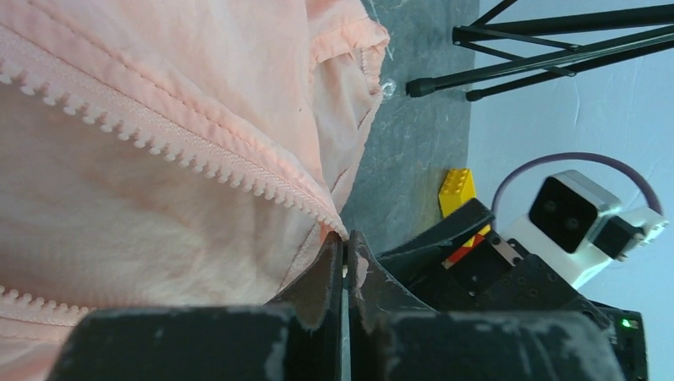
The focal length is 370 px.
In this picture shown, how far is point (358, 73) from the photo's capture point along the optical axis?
253mm

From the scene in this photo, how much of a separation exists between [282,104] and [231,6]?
51 millimetres

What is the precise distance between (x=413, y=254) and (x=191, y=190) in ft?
0.447

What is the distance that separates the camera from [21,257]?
0.118 metres

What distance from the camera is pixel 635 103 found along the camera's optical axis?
21.16 inches

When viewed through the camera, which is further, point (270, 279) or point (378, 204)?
point (378, 204)

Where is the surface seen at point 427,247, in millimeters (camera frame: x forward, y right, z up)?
(233, 58, -36)

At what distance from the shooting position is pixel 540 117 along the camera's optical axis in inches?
23.82

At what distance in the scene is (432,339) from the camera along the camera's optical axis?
0.103 feet

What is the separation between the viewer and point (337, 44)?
0.761 ft

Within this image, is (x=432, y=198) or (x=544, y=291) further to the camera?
(x=432, y=198)

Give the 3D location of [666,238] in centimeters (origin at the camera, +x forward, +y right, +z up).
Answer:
(53.4, 50.6, -7.4)

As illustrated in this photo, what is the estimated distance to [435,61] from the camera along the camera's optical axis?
437 mm

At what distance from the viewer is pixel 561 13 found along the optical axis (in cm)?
57.6

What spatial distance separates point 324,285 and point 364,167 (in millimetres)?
225

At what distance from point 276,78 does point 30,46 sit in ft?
0.361

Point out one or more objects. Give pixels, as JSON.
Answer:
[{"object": "zip teeth", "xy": [198, 164]}]

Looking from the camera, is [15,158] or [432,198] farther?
[432,198]
